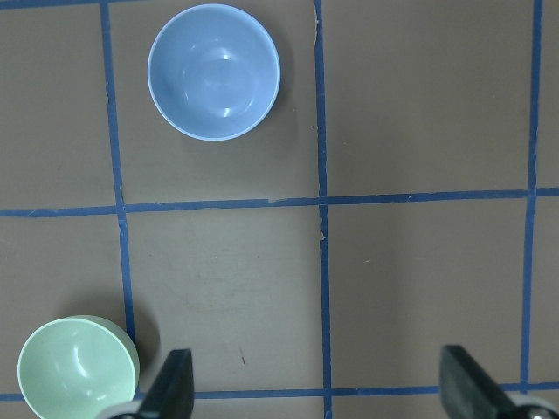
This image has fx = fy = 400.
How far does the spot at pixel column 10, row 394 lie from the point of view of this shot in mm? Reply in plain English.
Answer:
Roughly 515 mm from the viewpoint.
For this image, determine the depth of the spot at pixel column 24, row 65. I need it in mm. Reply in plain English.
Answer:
About 467 mm.
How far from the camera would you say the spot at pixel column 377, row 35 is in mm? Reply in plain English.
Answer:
Maybe 453 mm.
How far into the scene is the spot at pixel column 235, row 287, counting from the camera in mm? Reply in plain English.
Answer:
Roughly 489 mm from the viewpoint.
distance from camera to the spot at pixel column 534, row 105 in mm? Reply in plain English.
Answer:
Its depth is about 456 mm.
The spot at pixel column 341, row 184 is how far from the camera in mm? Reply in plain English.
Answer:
It's about 472 mm away.
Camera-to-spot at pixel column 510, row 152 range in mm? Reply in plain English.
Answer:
It's about 462 mm away.
